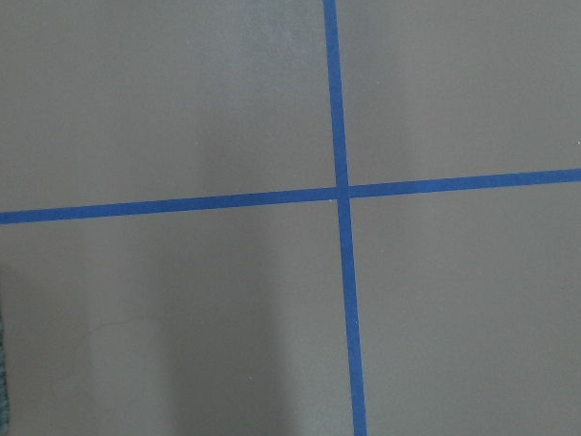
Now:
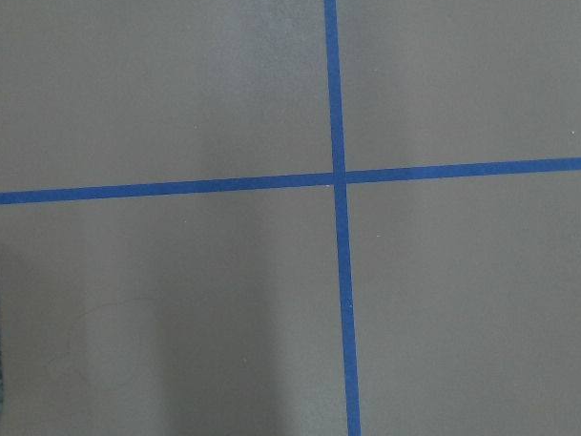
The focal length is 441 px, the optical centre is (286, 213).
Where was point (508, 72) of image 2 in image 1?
[513, 83]
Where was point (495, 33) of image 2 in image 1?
[499, 43]
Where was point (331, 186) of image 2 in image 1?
[334, 201]
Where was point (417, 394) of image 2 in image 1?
[424, 409]
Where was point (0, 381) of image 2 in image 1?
[6, 401]
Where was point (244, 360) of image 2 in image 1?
[250, 377]
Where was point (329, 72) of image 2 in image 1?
[330, 86]
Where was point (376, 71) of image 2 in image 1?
[378, 83]
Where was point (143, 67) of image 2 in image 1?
[142, 83]
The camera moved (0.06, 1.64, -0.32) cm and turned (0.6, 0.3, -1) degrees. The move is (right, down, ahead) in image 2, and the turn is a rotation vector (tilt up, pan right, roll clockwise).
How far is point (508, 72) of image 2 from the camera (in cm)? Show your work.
Match in image 1: (513, 83)
Lens distortion: small
Corrected for the turn = (513, 83) rotated by (-0.6, -0.3, 1) degrees = (512, 92)
Shift in y = 92 - 72 = 20 px
Pixels from centre = 92 - 213 = -121 px
Depth = (focal length * move down - pixels from centre * move ahead) / shift = (441 * 1.64 - (-121) * (-0.32)) / 20 = (723.24 - 38.72) / 20 = 684.52 / 20 = 34.2 cm
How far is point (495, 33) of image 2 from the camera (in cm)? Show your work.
Match in image 1: (499, 43)
Lens distortion: small
Corrected for the turn = (499, 43) rotated by (-0.6, -0.3, 1) degrees = (498, 52)
Shift in y = 52 - 33 = 19 px
Pixels from centre = 52 - 213 = -161 px
Depth = (focal length * move down - pixels from centre * move ahead) / shift = (441 * 1.64 - (-161) * (-0.32)) / 19 = (723.24 - 51.52) / 19 = 671.72 / 19 = 35.4 cm
